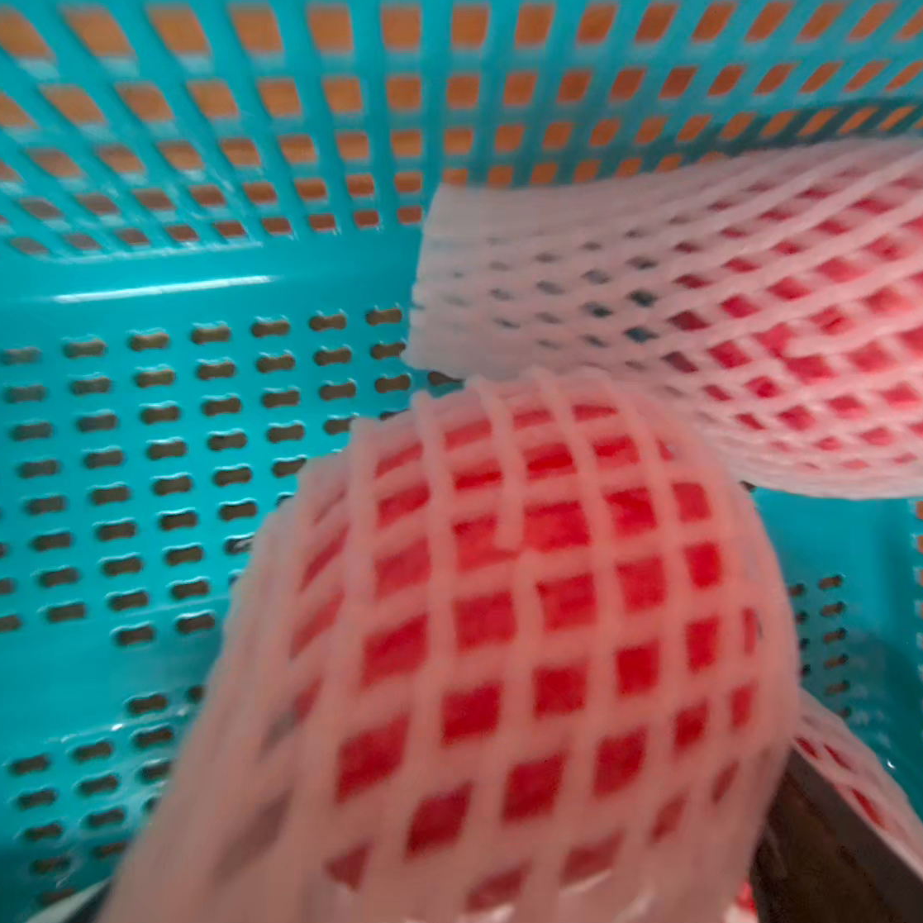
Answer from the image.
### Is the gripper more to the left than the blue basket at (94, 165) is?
No.

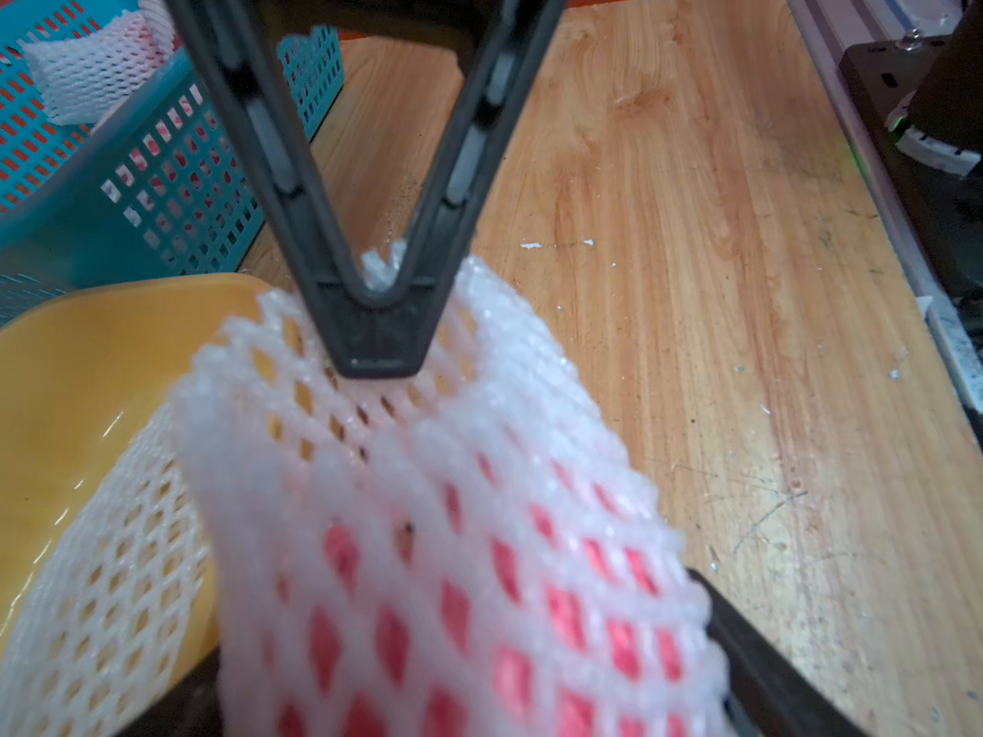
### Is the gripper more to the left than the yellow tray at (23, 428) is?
No.

